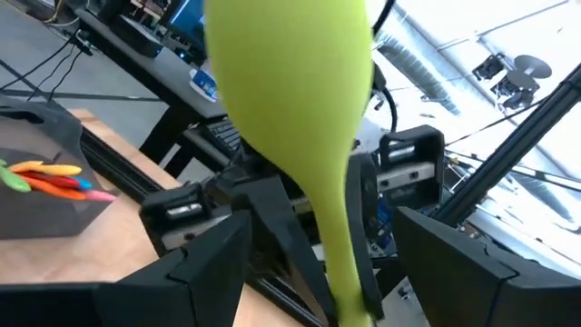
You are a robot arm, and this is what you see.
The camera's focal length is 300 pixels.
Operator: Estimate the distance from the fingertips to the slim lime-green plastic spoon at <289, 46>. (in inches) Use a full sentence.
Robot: The distance separating the slim lime-green plastic spoon at <289, 46> from the fingertips is 2.4 in.
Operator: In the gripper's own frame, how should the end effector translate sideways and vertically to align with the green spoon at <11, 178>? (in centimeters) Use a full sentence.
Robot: To line the gripper up with the green spoon at <11, 178> in its own frame, it should move 29.8 cm left and 5.7 cm down.
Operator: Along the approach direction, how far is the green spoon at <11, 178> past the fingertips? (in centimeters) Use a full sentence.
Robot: The approach-axis offset between the TCP and the green spoon at <11, 178> is 17.7 cm.
